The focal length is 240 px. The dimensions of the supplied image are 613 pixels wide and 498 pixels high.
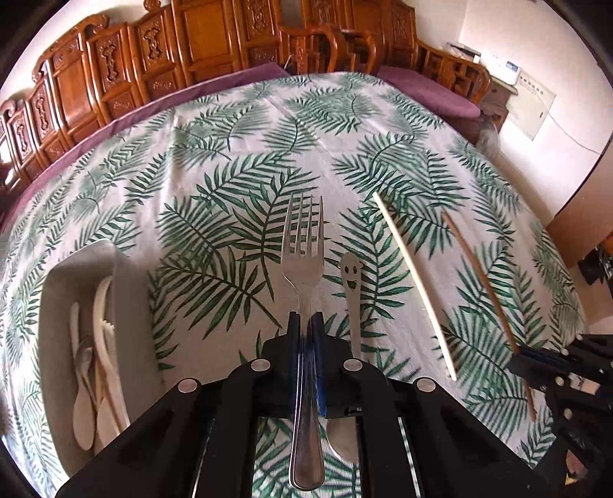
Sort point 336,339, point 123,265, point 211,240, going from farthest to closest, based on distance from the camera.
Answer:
point 211,240
point 123,265
point 336,339

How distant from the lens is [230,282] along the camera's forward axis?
0.613 ft

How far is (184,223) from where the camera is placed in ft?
0.71

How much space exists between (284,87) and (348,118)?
0.19 metres

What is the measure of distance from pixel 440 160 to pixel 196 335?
1.205 ft

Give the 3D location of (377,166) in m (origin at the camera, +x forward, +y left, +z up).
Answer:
(0.259, -0.087, 0.113)

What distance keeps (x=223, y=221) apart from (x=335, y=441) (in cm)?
21.1

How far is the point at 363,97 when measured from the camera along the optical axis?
38.0 centimetres

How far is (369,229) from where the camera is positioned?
0.21 m

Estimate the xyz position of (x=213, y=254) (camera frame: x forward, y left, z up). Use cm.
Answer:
(19.9, 8.3, 0.6)

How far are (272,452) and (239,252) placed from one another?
6.50 inches

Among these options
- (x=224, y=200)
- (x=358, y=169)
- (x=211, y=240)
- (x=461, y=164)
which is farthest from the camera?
(x=461, y=164)

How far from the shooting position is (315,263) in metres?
0.15

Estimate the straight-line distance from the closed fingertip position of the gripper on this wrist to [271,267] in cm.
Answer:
7.5

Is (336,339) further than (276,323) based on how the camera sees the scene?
No

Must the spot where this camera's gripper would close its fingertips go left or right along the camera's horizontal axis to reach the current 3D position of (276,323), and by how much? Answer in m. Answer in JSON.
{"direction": "left", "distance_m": 0.022}

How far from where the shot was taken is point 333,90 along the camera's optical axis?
0.39m

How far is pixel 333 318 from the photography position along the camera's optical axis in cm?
17.5

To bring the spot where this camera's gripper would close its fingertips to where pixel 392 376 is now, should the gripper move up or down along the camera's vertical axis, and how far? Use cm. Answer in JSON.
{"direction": "down", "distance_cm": 5.1}

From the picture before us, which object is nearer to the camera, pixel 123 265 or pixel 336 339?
pixel 336 339

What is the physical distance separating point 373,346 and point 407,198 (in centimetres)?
16.4

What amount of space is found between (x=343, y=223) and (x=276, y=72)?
2.948ft

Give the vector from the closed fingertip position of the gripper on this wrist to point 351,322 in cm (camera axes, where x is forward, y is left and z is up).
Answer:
(4.0, -3.4, -1.1)

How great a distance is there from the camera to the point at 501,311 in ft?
0.57

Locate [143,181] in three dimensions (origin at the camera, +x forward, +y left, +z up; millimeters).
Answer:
(254, 224, 109)

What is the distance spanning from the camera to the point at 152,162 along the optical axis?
0.27 m

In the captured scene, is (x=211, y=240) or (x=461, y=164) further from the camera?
(x=461, y=164)
